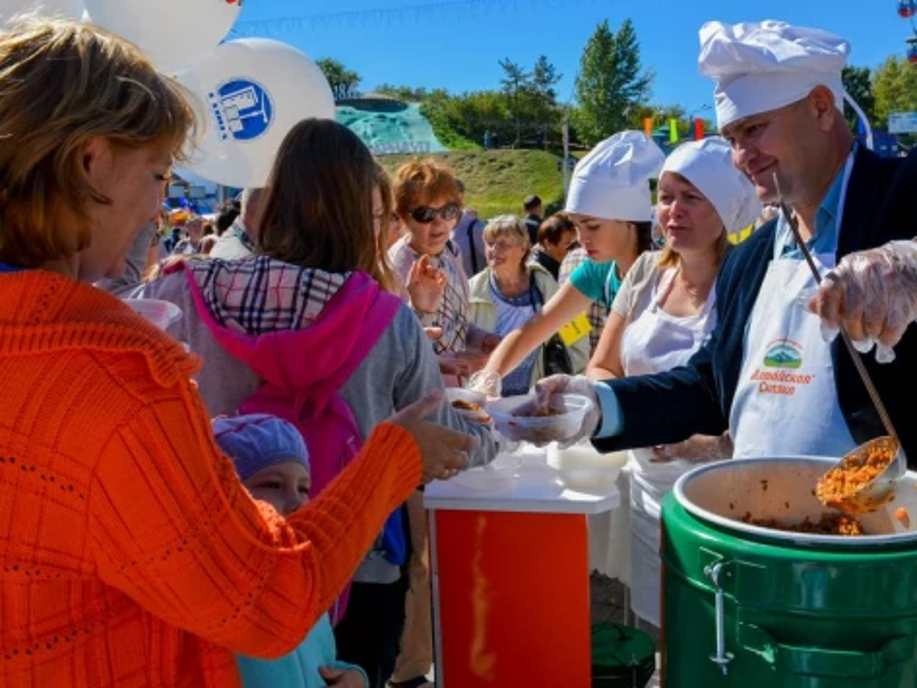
> Give me the longest visible dimension of the large metal ladle at (857, 454). (in feet)
around 1.6 ft
> Please report the distance between the lens and the white latex glove at (881, 295). (in feet)
around 5.0 ft
> From the camera's point of view, which is nearer: the white chef hat at (768, 66) or the large metal ladle at (857, 454)?
the large metal ladle
